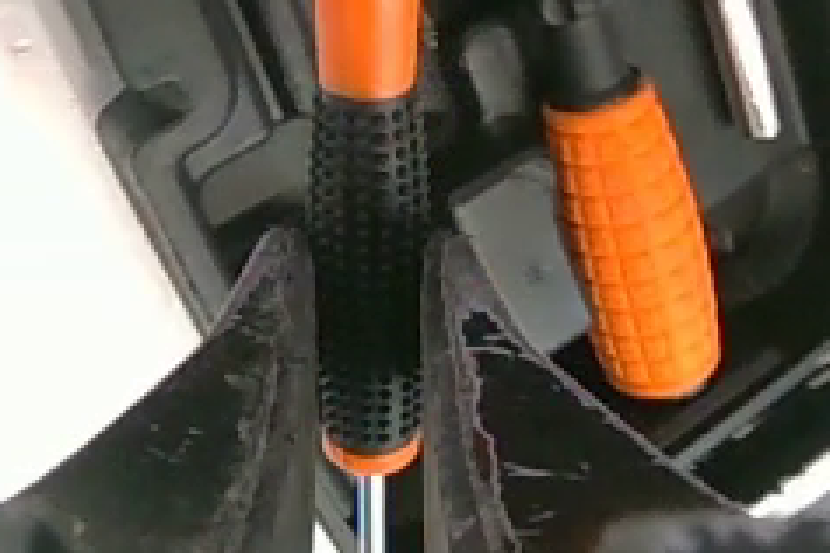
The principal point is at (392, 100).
Prompt: Measured from the camera, what are the coordinates of the orange grip along x right, y up, z forward? Please use millimetres.
Response: (44, -26, 252)

